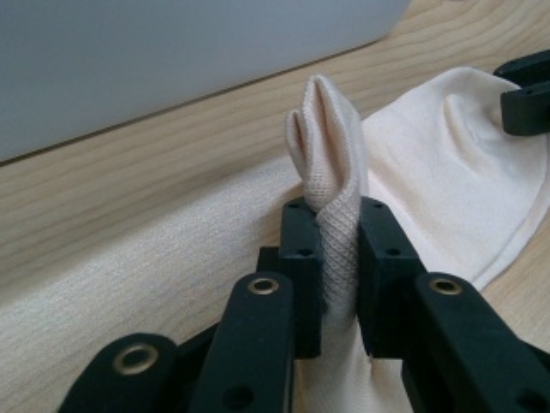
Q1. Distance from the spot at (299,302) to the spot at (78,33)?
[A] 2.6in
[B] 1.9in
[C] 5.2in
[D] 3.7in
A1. [D] 3.7in

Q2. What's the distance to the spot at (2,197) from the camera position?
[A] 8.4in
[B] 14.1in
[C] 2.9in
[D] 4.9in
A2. [D] 4.9in

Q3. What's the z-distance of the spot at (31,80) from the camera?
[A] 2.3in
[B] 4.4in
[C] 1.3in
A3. [B] 4.4in

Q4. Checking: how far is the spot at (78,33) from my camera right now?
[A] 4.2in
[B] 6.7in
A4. [A] 4.2in

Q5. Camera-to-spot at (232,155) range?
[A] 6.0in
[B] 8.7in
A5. [A] 6.0in

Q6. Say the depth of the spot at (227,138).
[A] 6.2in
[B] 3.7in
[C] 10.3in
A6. [A] 6.2in

